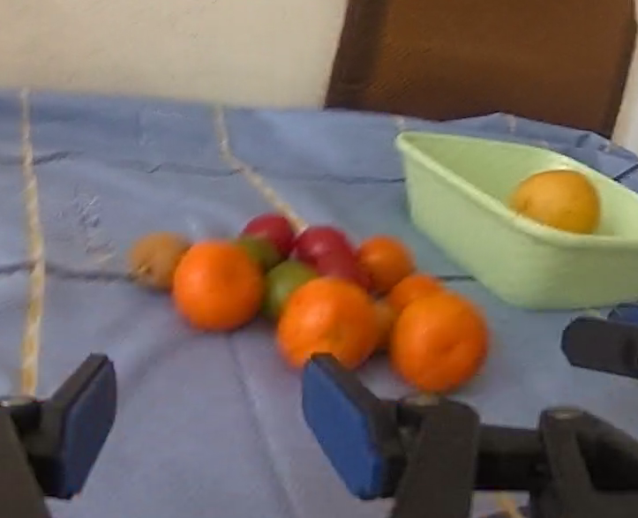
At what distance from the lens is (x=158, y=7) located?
1.578ft

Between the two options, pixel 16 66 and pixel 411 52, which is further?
pixel 411 52

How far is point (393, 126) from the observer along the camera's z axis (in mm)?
554

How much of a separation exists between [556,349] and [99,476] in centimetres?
23.5

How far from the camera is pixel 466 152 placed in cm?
47.4

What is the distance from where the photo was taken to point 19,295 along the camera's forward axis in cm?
25.6

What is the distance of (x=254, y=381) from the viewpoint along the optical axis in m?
0.25

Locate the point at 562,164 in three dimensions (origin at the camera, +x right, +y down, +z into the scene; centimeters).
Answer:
(19.7, -7.2, 49.9)

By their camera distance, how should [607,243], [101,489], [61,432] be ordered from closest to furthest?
[61,432] < [101,489] < [607,243]

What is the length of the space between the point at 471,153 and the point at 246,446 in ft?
1.07

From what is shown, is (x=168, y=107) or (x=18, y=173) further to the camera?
(x=168, y=107)

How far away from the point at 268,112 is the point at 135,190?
0.629ft

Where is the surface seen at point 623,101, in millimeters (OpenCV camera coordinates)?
(376, -183, 724)

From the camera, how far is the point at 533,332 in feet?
1.09

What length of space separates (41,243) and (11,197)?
0.06 metres

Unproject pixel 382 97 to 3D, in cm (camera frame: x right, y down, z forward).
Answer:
(5.9, -14.3, 57.6)

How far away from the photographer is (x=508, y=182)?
0.49 m

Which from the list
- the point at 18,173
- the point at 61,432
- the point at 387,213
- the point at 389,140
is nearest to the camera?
the point at 61,432

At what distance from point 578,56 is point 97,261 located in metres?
0.56

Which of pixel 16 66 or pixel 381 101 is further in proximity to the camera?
pixel 381 101

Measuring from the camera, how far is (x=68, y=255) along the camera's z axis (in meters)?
0.30

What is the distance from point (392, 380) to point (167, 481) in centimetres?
11.0

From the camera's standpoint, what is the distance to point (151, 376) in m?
0.24
